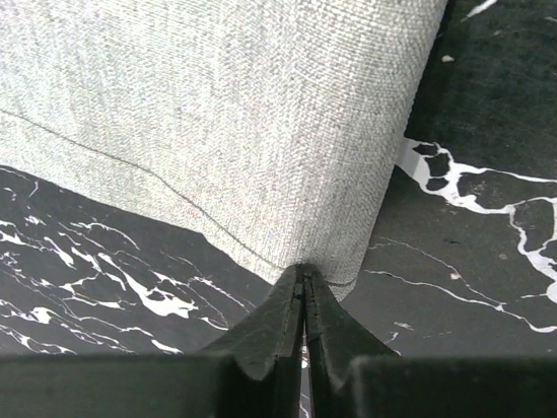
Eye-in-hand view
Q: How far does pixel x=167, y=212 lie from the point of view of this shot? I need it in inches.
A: The camera is 7 inches from pixel x=167, y=212.
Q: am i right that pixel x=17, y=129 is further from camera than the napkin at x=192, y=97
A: Yes
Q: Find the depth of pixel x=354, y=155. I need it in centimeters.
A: I'd say 12 centimeters.
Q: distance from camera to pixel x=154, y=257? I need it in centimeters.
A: Its depth is about 21 centimeters.
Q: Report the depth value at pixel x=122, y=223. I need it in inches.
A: 8 inches from the camera.
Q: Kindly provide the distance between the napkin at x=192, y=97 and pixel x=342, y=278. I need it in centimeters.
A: Estimated: 8 centimeters.
